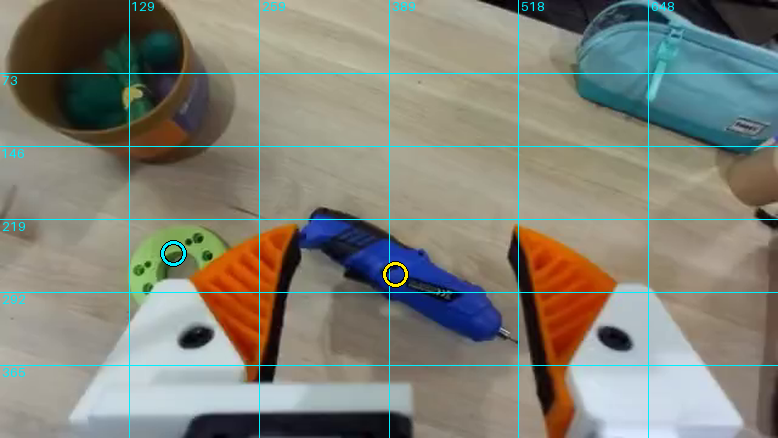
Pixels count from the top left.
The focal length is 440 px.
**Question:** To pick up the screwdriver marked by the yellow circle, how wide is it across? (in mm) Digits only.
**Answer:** 53

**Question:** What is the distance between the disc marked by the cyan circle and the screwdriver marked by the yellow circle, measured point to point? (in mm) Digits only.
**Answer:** 207

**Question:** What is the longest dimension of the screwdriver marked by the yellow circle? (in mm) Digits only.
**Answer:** 200

